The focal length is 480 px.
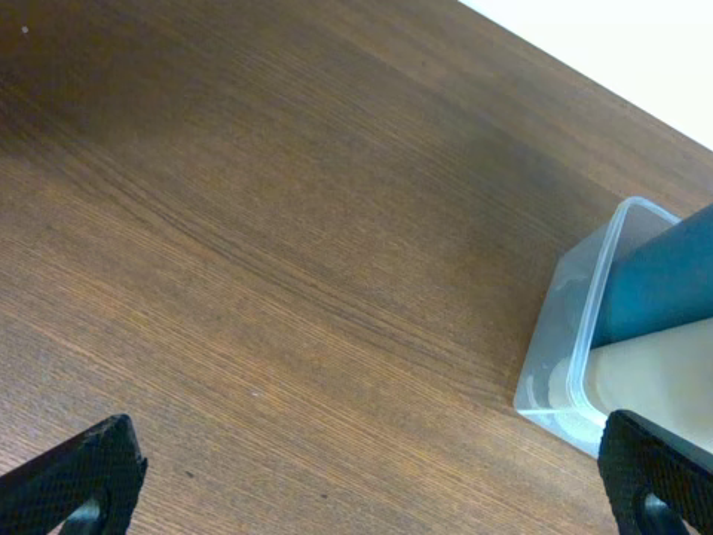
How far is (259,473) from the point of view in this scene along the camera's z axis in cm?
32.8

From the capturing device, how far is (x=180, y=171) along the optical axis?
0.40 m

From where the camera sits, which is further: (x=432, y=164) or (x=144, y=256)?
(x=432, y=164)

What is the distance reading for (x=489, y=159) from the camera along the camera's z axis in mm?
479

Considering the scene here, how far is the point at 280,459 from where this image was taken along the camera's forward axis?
334mm

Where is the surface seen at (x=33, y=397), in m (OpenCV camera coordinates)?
(-0.207, 0.083, 0.314)

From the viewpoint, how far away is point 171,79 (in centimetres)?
42.8

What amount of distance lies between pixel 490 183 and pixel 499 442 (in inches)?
9.43

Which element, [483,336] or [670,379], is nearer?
[670,379]

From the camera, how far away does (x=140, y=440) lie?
31.9 centimetres

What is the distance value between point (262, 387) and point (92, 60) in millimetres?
314

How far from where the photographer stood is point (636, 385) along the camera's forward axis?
0.30 meters

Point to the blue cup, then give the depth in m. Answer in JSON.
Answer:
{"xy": [701, 259], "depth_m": 0.291}

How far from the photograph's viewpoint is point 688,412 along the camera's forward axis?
259 mm

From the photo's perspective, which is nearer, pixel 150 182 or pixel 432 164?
pixel 150 182

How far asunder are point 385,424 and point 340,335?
0.245ft

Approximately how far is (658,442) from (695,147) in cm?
63.3

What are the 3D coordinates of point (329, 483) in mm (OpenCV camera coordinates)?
(-19, 150, 335)
